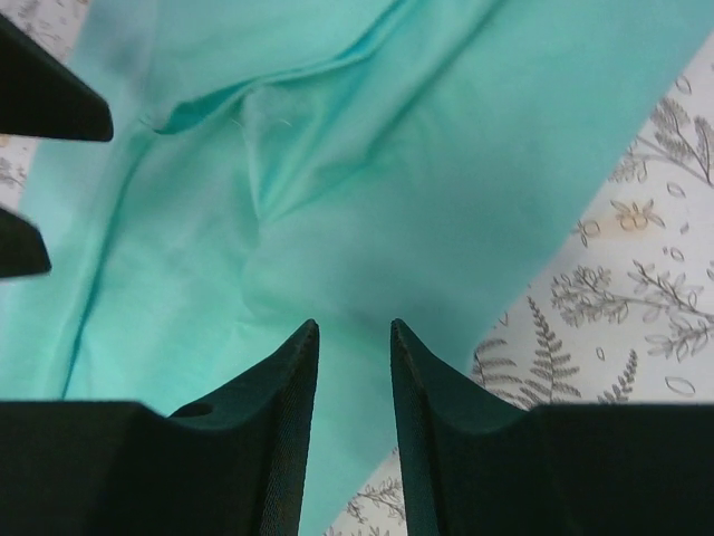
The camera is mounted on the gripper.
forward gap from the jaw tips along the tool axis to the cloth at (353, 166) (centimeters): 6.4
